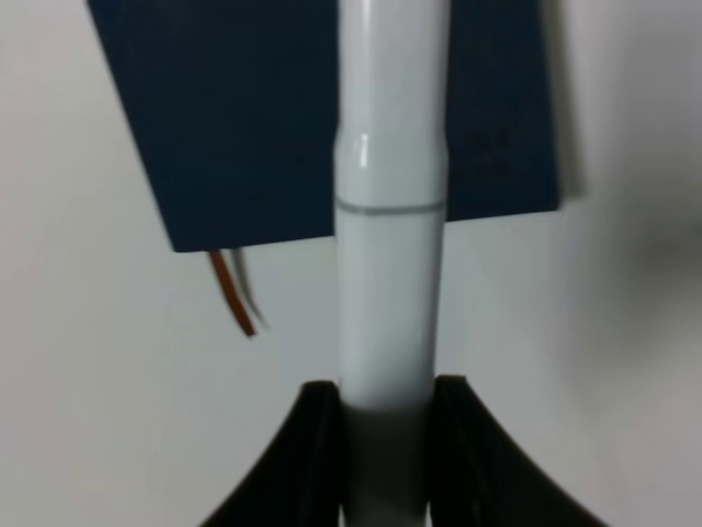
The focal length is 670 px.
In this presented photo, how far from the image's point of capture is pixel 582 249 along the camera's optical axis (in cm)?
26.0

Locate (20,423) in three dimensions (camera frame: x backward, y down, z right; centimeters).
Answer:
(-35.7, 8.7, -17.5)

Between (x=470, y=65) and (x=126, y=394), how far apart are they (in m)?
0.229

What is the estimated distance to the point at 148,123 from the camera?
0.261 metres

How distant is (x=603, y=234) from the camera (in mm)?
256

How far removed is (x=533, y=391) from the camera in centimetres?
28.9

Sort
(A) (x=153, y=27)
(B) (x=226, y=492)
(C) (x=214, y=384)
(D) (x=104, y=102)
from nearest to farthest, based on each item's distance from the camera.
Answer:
(A) (x=153, y=27) → (D) (x=104, y=102) → (C) (x=214, y=384) → (B) (x=226, y=492)

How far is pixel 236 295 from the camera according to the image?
29.8 centimetres

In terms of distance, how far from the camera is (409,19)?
8.8 cm

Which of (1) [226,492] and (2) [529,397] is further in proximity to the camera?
(1) [226,492]

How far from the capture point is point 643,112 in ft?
0.778

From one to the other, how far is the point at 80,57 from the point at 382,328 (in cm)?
22.4

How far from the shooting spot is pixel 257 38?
0.780 ft

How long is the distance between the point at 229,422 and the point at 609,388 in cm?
17.6

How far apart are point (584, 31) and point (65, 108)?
205 millimetres

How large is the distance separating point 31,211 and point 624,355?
0.264 metres

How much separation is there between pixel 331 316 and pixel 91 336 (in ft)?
0.398

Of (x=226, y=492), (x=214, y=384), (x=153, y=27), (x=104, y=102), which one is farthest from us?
(x=226, y=492)

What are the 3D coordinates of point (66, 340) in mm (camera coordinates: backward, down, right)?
(-329, 40, -139)

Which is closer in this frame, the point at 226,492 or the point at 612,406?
the point at 612,406

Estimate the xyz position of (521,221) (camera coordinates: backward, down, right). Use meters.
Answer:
(-0.261, -0.015, 0.067)

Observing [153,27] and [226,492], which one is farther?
[226,492]

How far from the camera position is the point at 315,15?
230mm
